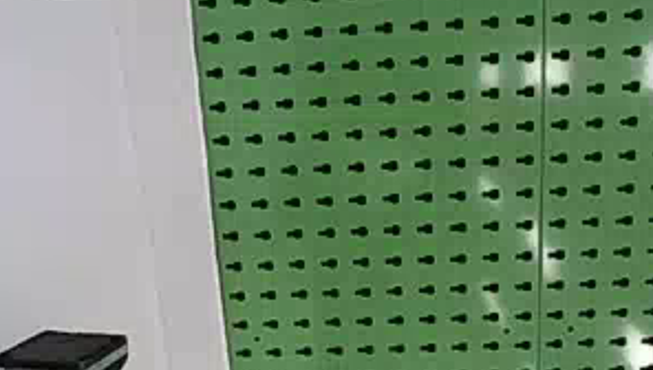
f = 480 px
Measure how far the surface at (182, 368) and the surface at (345, 157) are from each other. [meters] Leave out the unit.
Answer:
0.398
How far does the camera sit from the surface at (587, 225)? [meters] Leave out the unit.
Answer:
0.696
Estimate the camera's range to the surface at (232, 238). [meters] Leave out the unit.
Answer:
0.761
depth of the surface at (239, 71)
[meters] Leave out the unit.
Answer:
0.701
